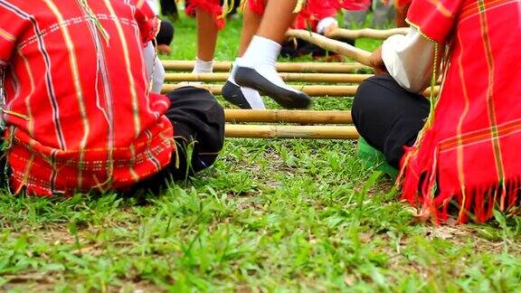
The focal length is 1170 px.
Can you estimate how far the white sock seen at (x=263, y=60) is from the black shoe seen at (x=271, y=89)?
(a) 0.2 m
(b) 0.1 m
b
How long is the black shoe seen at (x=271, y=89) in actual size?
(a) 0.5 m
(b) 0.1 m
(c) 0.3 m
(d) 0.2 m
d
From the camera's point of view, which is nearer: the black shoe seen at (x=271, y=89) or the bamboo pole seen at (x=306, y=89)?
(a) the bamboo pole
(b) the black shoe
b
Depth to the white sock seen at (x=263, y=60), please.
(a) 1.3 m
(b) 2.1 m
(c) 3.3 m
c
